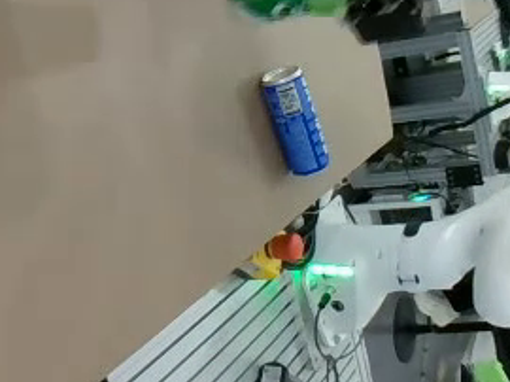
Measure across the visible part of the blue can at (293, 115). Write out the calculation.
True size ≈ 13.7 cm
Edge pixels: (278, 68), (312, 172)
Size in pixels = sqrt((312 - 278)^2 + (172 - 68)^2) = 109 px
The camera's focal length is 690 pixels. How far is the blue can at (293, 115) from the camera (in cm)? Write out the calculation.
Distance from the camera = focal length * true size / size in pixels = 690 * 13.7 / 109 = 86.7 cm
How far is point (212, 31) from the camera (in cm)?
74.9
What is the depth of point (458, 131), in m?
2.85
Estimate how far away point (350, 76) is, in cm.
107.6
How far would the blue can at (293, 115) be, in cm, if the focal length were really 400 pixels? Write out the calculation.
Distance from the camera = focal length * true size / size in pixels = 400 * 13.7 / 109 = 50.3 cm
